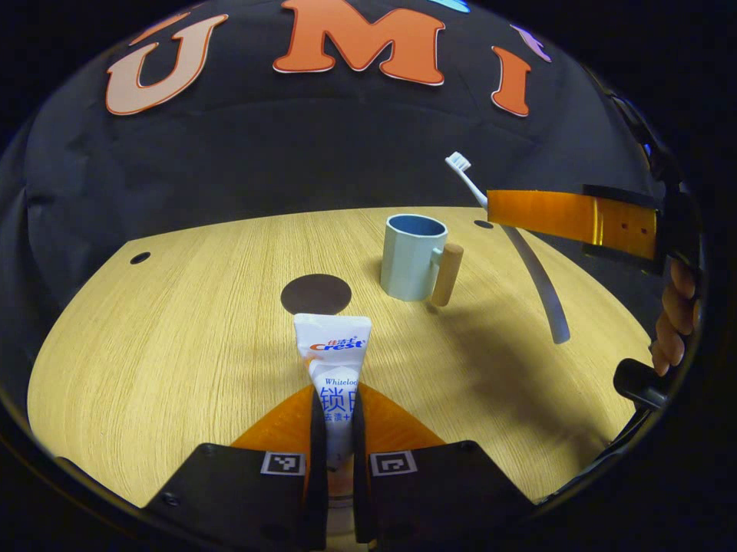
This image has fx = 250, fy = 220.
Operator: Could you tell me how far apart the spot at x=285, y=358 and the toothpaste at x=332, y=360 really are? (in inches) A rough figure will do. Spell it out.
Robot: Four inches.
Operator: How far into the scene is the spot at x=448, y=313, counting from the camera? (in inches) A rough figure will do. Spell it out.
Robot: Twelve inches.
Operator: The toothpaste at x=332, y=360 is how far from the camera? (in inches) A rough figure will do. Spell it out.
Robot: Six inches.
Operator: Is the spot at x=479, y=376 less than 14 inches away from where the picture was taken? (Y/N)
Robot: Y.
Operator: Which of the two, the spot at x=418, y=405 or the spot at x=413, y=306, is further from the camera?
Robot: The spot at x=413, y=306.
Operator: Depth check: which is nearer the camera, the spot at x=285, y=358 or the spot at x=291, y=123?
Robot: The spot at x=285, y=358.
